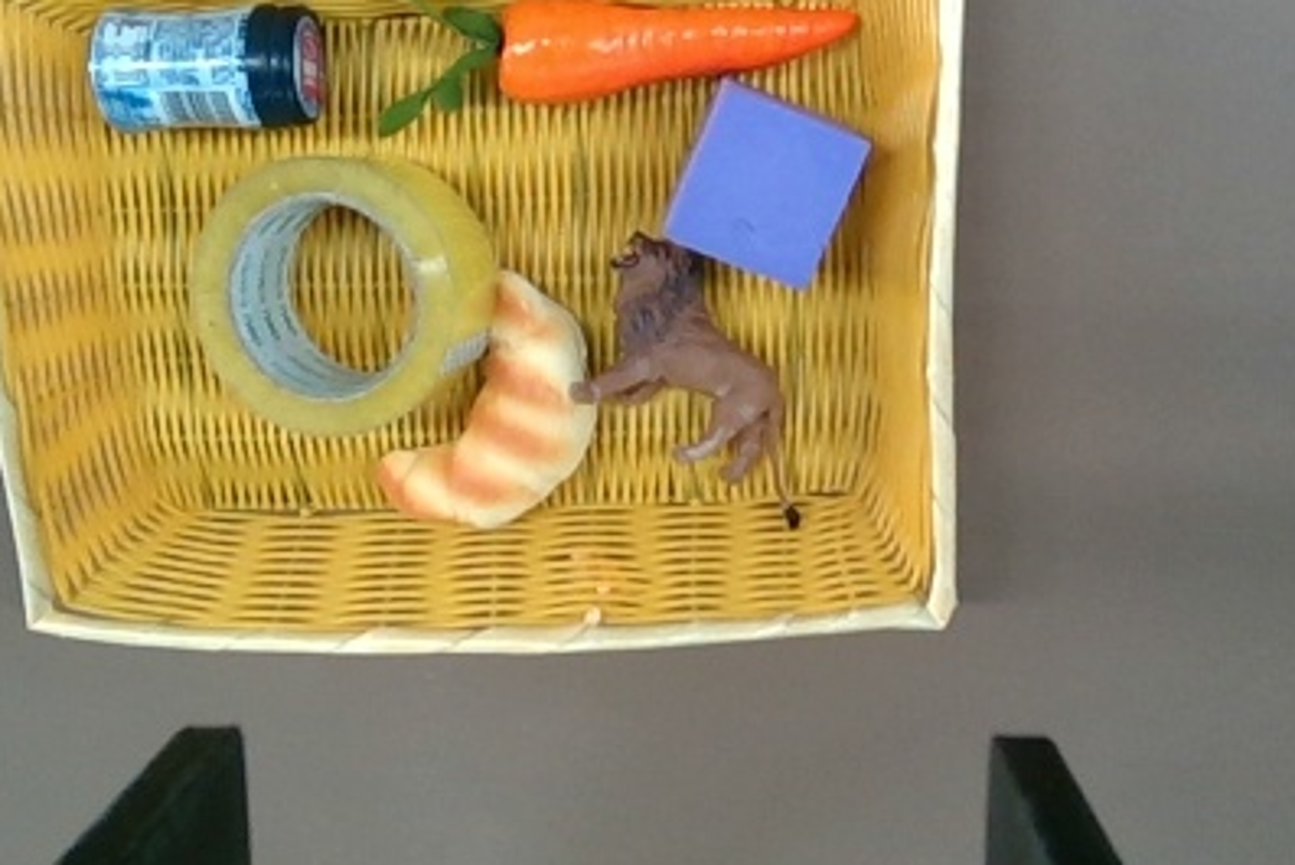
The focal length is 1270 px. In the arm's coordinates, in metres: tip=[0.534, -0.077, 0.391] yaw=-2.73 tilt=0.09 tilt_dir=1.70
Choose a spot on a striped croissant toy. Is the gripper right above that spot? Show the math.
Striped croissant toy: at (526, 432)
Spot straight below the gripper: (700, 269)
Error right in the image: about -0.073 m
Error up in the image: about -0.067 m
Image right, in the arm's axes = (cos(yaw), sin(yaw)) = (cos(-2.73), sin(-2.73)) = (-0.916, -0.400)
Image up, in the arm's axes = (-sin(yaw), cos(yaw)) = (0.400, -0.916)
Move = error right * image right + error up * image up = -0.073 * (-0.916, -0.400) + (-0.067) * (0.400, -0.916) = (0.040, 0.091) m
Goal = tip + move = (0.534, -0.077) + (0.040, 0.091) = (0.574, 0.014) m
Length of the move = sqrt(0.040^2 + 0.091^2) = 0.099 m
Lined up (within 0.02 m)? 0.099 >= 0.02, so no
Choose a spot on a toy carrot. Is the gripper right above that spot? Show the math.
Toy carrot: at (562, 53)
Spot straight below the gripper: (700, 269)
Error right in the image: about -0.052 m
Error up in the image: about 0.088 m
Image right, in the arm's axes = (cos(yaw), sin(yaw)) = (cos(-2.73), sin(-2.73)) = (-0.916, -0.400)
Image up, in the arm's axes = (-sin(yaw), cos(yaw)) = (0.400, -0.916)
Move = error right * image right + error up * image up = -0.052 * (-0.916, -0.400) + 0.088 * (0.400, -0.916) = (0.083, -0.060) m
Goal = tip + move = (0.534, -0.077) + (0.083, -0.060) = (0.617, -0.137) m
Length of the move = sqrt(0.083^2 + (-0.060)^2) = 0.102 m
Lined up (within 0.02 m)? 0.102 >= 0.02, so no
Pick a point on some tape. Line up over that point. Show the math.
Tape: at (282, 373)
Spot straight below the gripper: (700, 269)
Error right in the image: about -0.168 m
Error up in the image: about -0.037 m
Image right, in the arm's axes = (cos(yaw), sin(yaw)) = (cos(-2.73), sin(-2.73)) = (-0.916, -0.400)
Image up, in the arm's axes = (-sin(yaw), cos(yaw)) = (0.400, -0.916)
Move = error right * image right + error up * image up = -0.168 * (-0.916, -0.400) + (-0.037) * (0.400, -0.916) = (0.139, 0.101) m
Goal = tip + move = (0.534, -0.077) + (0.139, 0.101) = (0.673, 0.024) m
Length of the move = sqrt(0.139^2 + 0.101^2) = 0.172 m
Already lined up (within 0.02 m)? 0.172 >= 0.02, so no
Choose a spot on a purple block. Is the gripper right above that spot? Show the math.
Purple block: at (774, 168)
Spot straight below the gripper: (700, 269)
Error right in the image: about 0.029 m
Error up in the image: about 0.045 m
Image right, in the arm's axes = (cos(yaw), sin(yaw)) = (cos(-2.73), sin(-2.73)) = (-0.916, -0.400)
Image up, in the arm's axes = (-sin(yaw), cos(yaw)) = (0.400, -0.916)
Move = error right * image right + error up * image up = 0.029 * (-0.916, -0.400) + 0.045 * (0.400, -0.916) = (-0.009, -0.053) m
Goal = tip + move = (0.534, -0.077) + (-0.009, -0.053) = (0.525, -0.130) m
Length of the move = sqrt((-0.009)^2 + (-0.053)^2) = 0.054 m
Lined up (within 0.02 m)? 0.054 >= 0.02, so no
